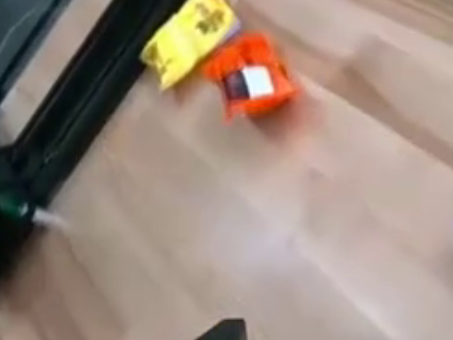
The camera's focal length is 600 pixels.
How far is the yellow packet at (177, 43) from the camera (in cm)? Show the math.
Physical size ≈ 7.8 cm
Endpoints: (151, 67), (226, 1)
Apparent size = √((226 − 151)² + (67 − 1)²) = 100 px
Distance from the camera = focal length × physical size / apparent size = 600 × 7.8 / 100 = 46.8 cm
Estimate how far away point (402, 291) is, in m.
0.309
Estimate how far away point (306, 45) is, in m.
0.404
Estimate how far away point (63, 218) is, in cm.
49.5
